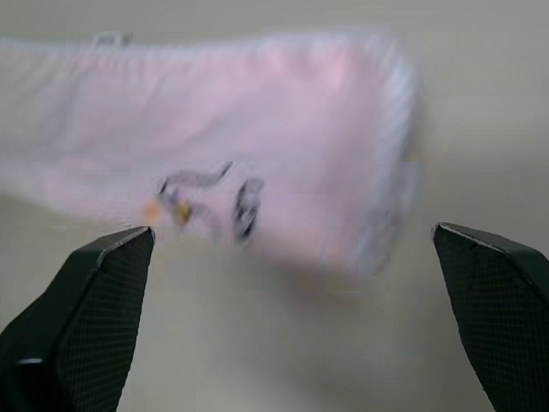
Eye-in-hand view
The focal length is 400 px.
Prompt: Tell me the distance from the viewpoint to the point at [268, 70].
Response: around 20.2 cm

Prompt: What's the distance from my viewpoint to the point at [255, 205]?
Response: around 15.7 cm

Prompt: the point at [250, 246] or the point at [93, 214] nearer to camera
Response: the point at [250, 246]

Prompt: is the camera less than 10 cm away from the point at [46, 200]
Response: no

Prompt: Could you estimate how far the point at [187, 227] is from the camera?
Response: around 16.4 cm

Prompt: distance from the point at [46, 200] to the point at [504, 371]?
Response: around 21.7 cm

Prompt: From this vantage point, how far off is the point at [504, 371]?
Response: around 7.5 cm

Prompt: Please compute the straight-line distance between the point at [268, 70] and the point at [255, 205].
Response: around 8.2 cm

